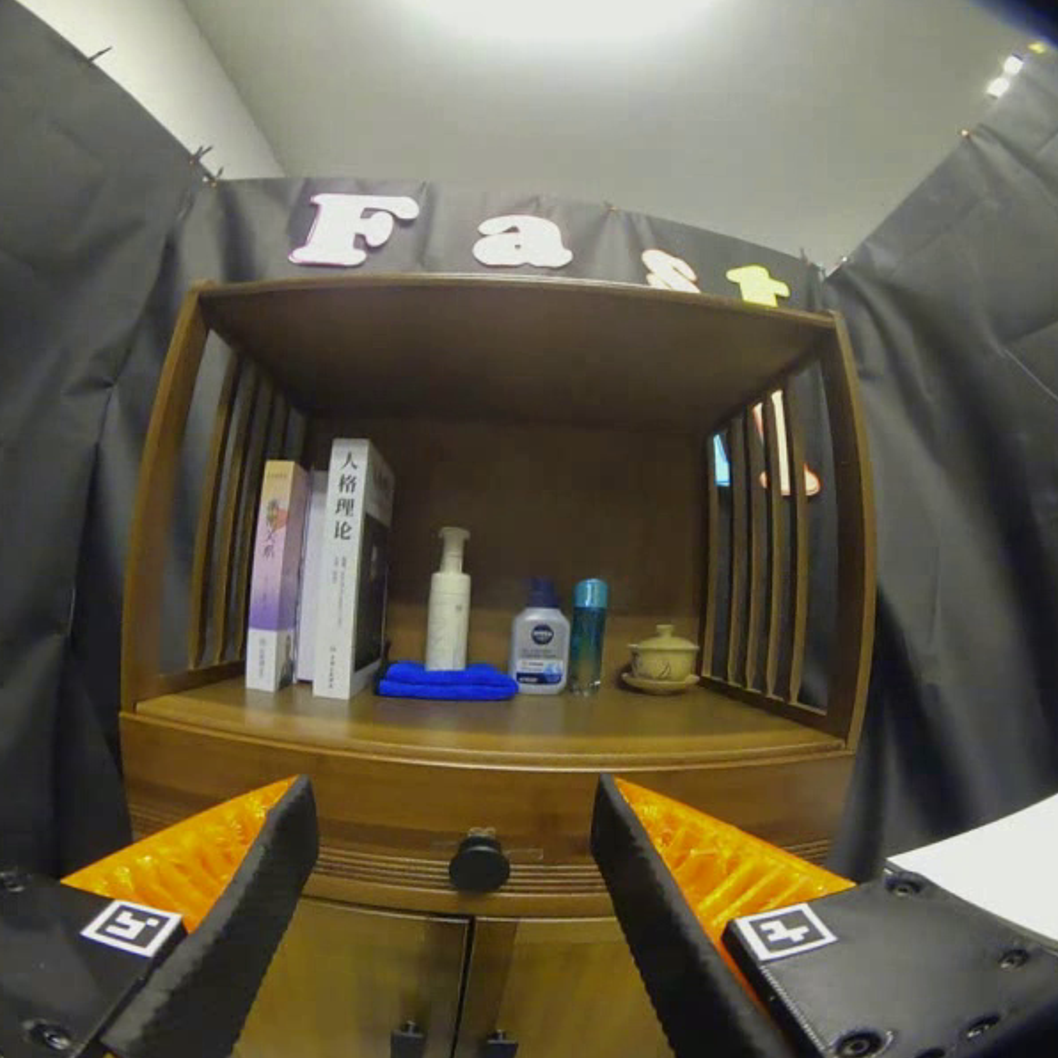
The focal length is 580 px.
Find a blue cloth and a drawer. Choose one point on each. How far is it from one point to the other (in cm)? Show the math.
Blue cloth: at (446, 682), depth ≈ 54.4 cm
Drawer: at (405, 799), depth ≈ 34.5 cm
Difference in the image plane ≈ 4.6 cm
Depth difference = 54.4 - 34.5 = 19.9 cm
Total distance = √(difference in the image plane² + depth difference²) = √(4.6² + 19.9²) = 20.4 cm
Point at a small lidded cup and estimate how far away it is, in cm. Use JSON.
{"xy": [663, 657], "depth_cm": 60.3}
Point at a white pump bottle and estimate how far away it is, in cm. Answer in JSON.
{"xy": [451, 600], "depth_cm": 61.4}
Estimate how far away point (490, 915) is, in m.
0.326
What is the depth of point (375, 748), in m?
0.360
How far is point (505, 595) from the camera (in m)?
0.719
